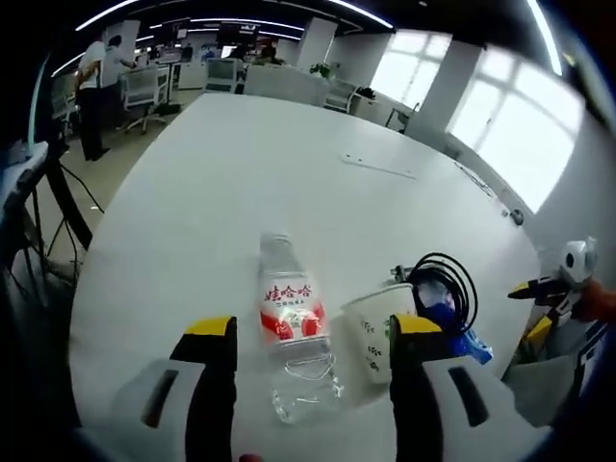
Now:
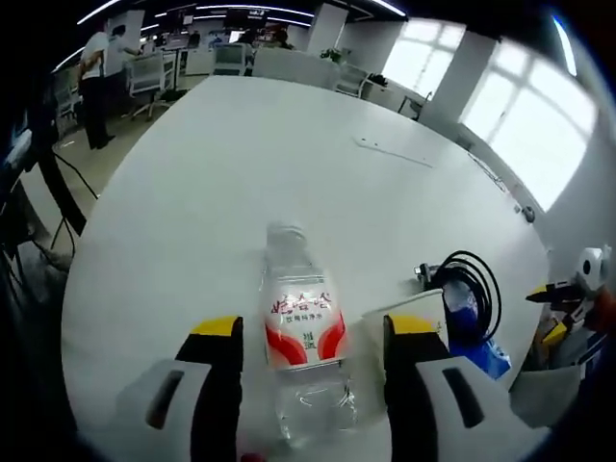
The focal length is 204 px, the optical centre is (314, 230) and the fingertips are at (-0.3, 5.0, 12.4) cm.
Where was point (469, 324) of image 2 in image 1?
[445, 318]
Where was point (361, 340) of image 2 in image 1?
[342, 330]
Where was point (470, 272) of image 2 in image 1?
[445, 272]
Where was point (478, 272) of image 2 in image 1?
[454, 272]
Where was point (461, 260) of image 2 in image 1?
[435, 261]
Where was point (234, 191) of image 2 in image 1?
[230, 205]
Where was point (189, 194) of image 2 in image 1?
[189, 209]
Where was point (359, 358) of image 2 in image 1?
[341, 346]
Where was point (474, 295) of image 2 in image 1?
[450, 293]
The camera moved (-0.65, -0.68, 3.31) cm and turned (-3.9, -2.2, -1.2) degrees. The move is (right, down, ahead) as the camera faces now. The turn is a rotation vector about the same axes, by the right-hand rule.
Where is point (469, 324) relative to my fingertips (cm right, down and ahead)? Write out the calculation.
In image 1: (445, 318)
Lens distortion: too large to triangulate
Depth ≈ 15.3 cm
Right of the camera ≈ 16.6 cm
Down from the camera ≈ 10.2 cm
From the fingertips = (right, down, depth) - fingertips = (16.6, 10.2, 15.3) - (-0.3, 5.0, 12.4) = (16.9, 5.2, 2.9) cm
Between the fingers? no
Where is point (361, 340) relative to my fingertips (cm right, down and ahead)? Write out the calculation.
In image 1: (342, 330)
Lens distortion: too large to triangulate
Depth ≈ 15.5 cm
Right of the camera ≈ 4.1 cm
Down from the camera ≈ 9.6 cm
From the fingertips = (right, down, depth) - fingertips = (4.1, 9.6, 15.5) - (-0.3, 5.0, 12.4) = (4.4, 4.6, 3.1) cm
Between the fingers? no
